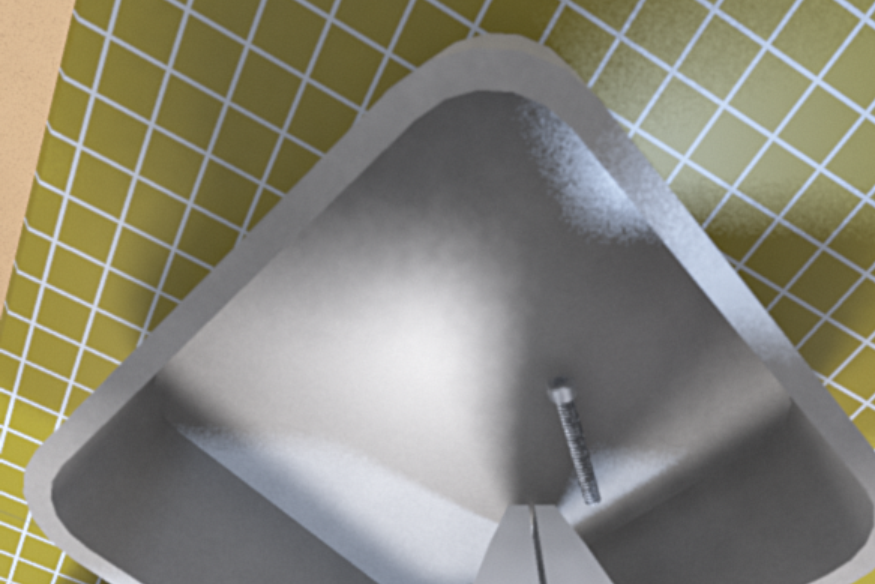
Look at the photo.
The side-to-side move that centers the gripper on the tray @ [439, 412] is 0.015 metres left.
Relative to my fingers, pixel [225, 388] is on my left.
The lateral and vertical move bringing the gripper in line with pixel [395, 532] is 0.024 metres left and 0.006 metres down.
